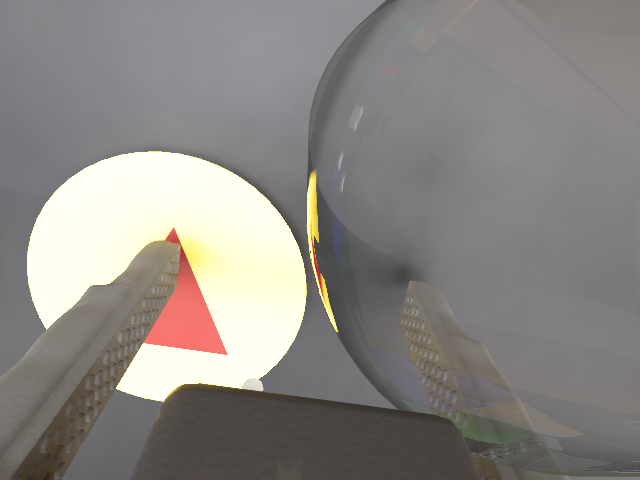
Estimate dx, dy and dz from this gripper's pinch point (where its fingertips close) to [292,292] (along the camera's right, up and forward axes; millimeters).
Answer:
(-1, -5, 11)

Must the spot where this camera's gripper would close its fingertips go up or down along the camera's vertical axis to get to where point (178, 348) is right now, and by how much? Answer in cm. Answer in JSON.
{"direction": "down", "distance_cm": 2.8}

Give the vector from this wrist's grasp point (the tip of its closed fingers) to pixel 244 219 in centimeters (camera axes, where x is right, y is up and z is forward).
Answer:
(-1.8, 2.3, 0.1)

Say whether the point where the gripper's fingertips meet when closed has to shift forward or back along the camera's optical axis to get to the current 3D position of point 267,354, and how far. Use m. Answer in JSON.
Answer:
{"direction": "forward", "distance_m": 0.021}

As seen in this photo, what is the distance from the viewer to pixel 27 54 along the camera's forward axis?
5.96 inches

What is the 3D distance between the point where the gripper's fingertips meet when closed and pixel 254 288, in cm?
1.9

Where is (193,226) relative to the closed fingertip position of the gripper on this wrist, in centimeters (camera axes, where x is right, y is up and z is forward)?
(-3.6, 2.0, 0.2)

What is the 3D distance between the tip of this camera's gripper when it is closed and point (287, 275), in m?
0.01

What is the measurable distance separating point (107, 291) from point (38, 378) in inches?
1.41

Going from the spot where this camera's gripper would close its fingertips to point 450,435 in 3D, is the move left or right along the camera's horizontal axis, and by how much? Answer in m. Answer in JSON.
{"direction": "right", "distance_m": 0.023}

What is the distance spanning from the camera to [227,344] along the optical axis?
18.6 cm

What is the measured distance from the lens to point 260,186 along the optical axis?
0.17 m

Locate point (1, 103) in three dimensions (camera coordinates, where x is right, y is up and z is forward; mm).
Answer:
(-106, 45, 156)

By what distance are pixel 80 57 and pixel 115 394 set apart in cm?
13.2

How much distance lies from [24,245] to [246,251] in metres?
0.08

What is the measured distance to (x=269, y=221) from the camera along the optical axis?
16.9 centimetres

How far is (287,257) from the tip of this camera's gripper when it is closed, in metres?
0.01

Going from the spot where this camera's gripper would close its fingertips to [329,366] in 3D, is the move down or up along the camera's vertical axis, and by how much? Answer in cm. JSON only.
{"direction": "down", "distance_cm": 3.7}

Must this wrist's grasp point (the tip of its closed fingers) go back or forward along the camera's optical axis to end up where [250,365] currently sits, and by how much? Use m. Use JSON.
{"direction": "forward", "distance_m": 0.022}

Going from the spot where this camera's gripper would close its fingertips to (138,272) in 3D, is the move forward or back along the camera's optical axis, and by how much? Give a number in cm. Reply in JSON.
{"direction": "back", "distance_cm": 3.2}
